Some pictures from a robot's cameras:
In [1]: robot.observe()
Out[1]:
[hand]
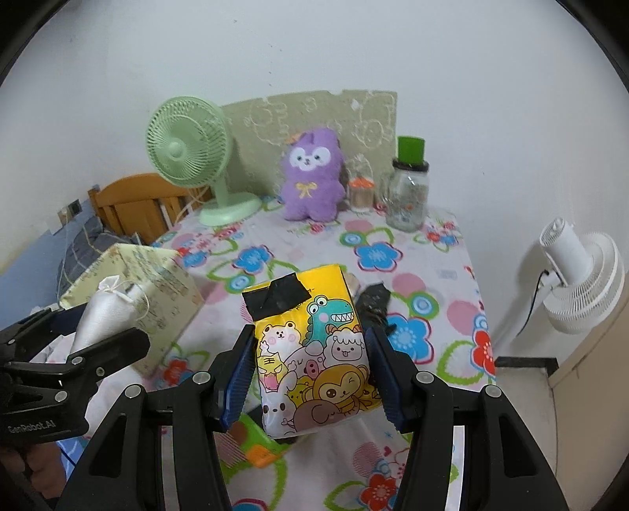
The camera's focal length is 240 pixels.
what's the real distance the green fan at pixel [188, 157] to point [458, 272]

around 54.4 centimeters

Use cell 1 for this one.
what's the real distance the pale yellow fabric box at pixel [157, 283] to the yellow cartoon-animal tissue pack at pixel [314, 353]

around 24.2 centimeters

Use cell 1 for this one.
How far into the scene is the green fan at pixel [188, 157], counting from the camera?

around 40.3 centimeters

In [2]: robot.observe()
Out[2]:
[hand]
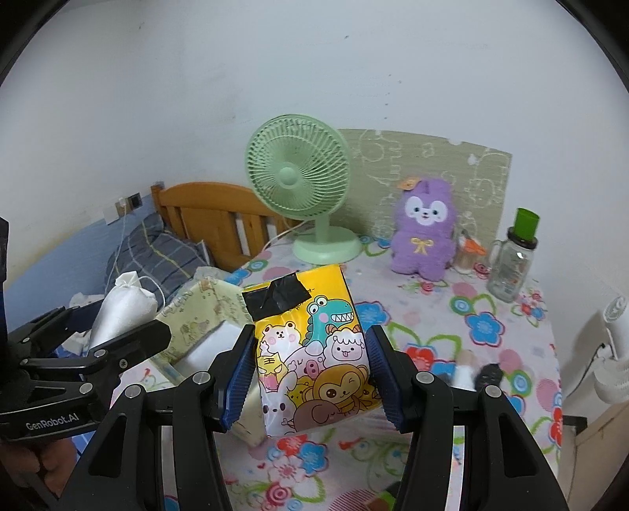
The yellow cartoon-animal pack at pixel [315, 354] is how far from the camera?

around 9.8 centimeters

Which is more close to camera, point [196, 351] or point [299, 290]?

point [299, 290]

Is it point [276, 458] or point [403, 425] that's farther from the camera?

point [276, 458]

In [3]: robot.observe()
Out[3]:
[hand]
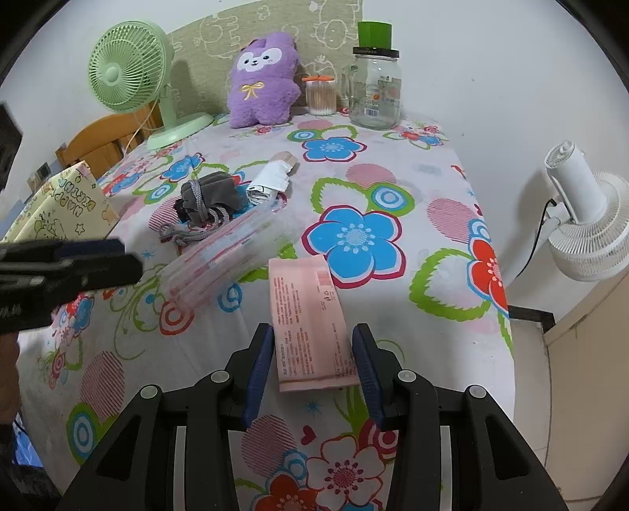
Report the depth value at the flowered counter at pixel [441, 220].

around 19.2 centimeters

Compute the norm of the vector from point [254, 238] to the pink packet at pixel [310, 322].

around 7.8 centimeters

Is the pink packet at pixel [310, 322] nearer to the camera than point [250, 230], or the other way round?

the pink packet at pixel [310, 322]

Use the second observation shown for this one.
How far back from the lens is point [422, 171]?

around 48.6 centimeters

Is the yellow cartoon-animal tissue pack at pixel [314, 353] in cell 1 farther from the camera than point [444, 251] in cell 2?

no

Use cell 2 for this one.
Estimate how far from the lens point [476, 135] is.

around 37.1 centimeters

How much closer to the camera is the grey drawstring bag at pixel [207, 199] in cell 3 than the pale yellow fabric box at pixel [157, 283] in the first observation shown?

6.7 centimeters

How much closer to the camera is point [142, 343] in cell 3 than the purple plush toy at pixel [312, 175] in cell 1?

34.0 centimeters

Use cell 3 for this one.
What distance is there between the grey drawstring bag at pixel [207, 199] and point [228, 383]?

around 15.8 centimeters

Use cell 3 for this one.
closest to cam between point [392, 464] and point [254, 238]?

point [392, 464]

